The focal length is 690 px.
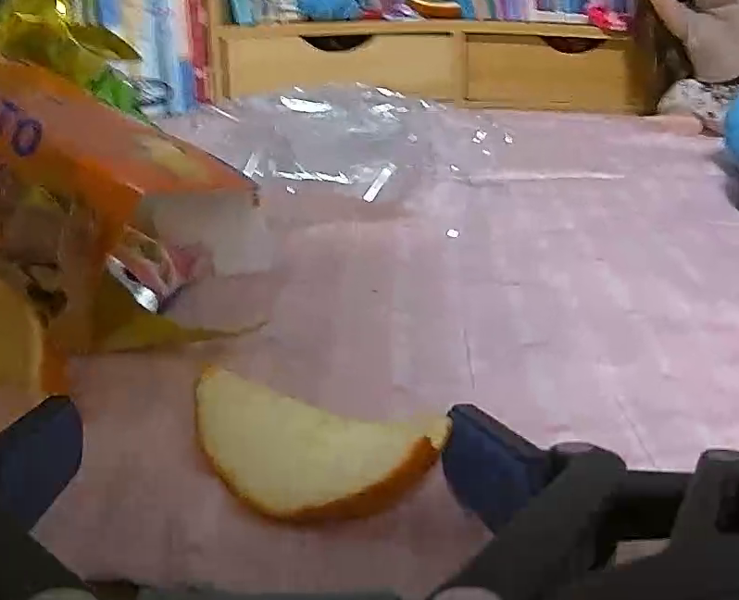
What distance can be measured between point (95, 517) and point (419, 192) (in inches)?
10.86

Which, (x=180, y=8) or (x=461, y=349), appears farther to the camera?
(x=180, y=8)

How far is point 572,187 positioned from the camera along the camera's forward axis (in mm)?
401

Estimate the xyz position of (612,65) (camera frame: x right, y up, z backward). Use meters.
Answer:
(0.263, 0.239, -0.668)

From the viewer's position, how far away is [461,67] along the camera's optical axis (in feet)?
2.223

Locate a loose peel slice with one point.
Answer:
(307, 453)

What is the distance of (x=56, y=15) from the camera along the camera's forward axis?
27.5 centimetres

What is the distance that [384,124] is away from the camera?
0.349 meters

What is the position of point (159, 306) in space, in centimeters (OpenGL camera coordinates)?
(-7.5, -0.3, -24.1)

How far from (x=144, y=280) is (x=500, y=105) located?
54.2cm

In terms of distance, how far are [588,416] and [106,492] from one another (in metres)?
0.133

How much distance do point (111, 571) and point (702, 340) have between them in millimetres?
202

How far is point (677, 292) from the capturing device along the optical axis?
26.6 centimetres

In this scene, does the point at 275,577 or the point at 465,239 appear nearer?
the point at 275,577

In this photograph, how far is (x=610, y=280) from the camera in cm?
27.8

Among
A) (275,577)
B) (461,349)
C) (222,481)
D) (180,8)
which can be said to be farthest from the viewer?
(180,8)

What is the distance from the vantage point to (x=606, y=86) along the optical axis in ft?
2.221

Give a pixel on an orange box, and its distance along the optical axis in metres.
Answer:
(53, 154), 0.188 metres

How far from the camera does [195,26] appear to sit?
67.1 centimetres
